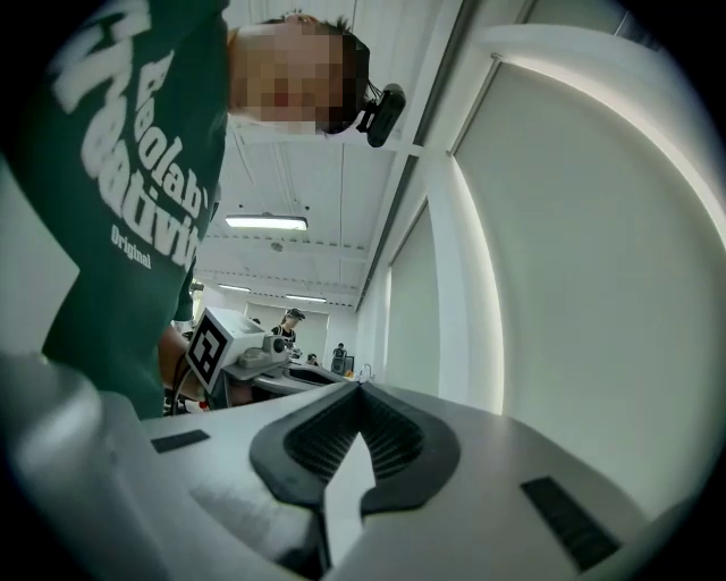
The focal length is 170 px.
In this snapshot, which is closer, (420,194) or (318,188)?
(420,194)

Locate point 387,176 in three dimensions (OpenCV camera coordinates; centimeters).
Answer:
(24.6, -122.0, 153.4)

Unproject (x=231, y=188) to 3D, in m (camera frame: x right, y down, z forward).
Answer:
(-1.664, -1.366, 1.662)

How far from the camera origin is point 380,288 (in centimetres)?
217.0

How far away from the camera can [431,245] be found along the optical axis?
116.7 centimetres

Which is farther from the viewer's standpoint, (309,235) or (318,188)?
(309,235)

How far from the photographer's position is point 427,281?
119.4cm

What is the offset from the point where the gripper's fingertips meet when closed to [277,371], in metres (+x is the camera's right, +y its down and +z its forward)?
(-0.077, 0.021, 0.045)

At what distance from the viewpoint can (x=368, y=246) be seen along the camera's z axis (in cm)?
263.6

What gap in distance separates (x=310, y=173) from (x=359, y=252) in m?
1.366

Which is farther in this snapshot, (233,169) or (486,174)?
(233,169)

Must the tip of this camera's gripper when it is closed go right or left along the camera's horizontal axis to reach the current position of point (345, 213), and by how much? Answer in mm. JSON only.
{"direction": "left", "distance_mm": 219}

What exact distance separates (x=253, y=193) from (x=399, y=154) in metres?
1.802

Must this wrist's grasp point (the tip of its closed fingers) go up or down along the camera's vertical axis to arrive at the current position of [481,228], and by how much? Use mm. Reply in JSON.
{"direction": "up", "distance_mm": 374}

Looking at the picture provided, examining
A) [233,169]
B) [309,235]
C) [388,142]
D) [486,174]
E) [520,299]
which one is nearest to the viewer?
[520,299]

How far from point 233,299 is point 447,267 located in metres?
4.389

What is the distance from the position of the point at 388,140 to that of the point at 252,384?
1.614 m

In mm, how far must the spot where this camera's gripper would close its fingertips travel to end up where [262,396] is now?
103

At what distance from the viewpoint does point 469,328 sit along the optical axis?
0.567 metres

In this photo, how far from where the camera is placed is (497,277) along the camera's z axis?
0.587 metres

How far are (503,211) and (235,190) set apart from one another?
2.676m

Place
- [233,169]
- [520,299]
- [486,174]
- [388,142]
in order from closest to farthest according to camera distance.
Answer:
[520,299]
[486,174]
[388,142]
[233,169]

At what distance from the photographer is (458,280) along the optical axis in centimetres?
64.1

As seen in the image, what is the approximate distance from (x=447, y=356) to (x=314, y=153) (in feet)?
6.400

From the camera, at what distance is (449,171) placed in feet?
2.734

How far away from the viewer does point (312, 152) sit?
133.8 centimetres

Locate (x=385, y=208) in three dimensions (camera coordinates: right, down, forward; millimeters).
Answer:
(238, -956, 1737)
